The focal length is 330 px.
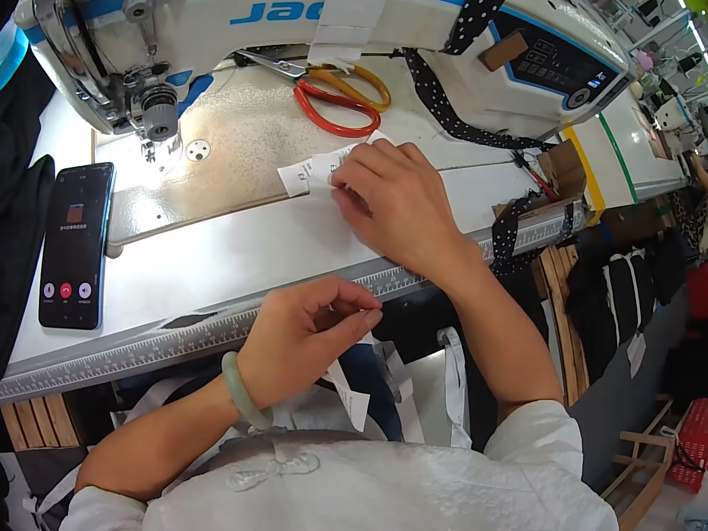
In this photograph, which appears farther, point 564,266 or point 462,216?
point 564,266

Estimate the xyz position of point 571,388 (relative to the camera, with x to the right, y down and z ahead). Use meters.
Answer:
(0.646, 0.334, 0.742)

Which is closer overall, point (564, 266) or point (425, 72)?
point (425, 72)

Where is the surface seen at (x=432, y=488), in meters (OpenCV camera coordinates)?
(0.070, 0.175, 0.213)

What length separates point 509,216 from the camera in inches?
13.69

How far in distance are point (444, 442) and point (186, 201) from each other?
68.6 cm

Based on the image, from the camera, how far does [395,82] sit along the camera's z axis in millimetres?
364

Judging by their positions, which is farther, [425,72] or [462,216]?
[462,216]

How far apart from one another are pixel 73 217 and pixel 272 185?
19.9cm

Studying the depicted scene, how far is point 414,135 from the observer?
0.351m

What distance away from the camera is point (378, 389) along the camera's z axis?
1.622 feet

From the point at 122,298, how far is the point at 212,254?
0.093 m

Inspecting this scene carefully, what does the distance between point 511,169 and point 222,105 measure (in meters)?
0.363

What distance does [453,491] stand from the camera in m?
0.212

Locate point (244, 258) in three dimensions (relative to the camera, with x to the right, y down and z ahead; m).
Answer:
(-0.095, -0.006, 0.275)

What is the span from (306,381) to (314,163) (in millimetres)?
203

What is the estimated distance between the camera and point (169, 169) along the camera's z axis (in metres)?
0.267

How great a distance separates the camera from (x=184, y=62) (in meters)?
0.145

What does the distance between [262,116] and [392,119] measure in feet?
0.478

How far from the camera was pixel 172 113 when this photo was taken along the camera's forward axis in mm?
155

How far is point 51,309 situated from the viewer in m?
0.198
